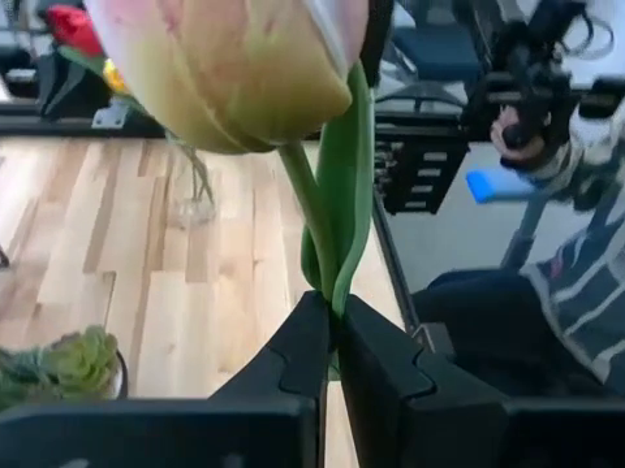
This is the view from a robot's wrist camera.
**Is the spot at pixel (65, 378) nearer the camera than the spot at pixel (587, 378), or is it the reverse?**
The spot at pixel (65, 378)

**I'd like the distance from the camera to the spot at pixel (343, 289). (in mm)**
99mm

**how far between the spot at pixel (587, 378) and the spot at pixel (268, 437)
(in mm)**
1043mm

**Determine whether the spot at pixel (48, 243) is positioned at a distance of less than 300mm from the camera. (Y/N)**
N

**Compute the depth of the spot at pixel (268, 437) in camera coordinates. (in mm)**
35mm

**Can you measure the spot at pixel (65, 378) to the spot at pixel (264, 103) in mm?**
396mm

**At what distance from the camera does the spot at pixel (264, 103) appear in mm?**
78mm

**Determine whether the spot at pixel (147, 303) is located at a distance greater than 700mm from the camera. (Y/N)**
N

